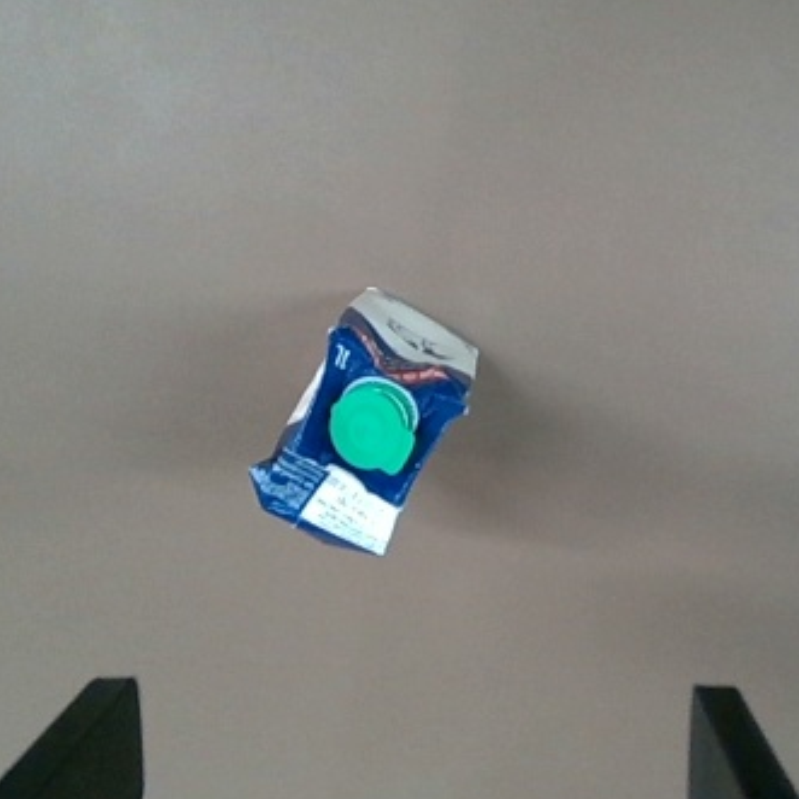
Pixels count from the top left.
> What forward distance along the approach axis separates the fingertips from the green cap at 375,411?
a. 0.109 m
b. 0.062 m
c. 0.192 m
c.
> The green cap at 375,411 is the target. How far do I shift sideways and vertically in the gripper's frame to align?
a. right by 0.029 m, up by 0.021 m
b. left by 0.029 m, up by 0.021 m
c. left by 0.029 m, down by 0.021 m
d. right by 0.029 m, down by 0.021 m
b.
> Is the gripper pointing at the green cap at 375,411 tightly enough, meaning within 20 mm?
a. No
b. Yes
a.
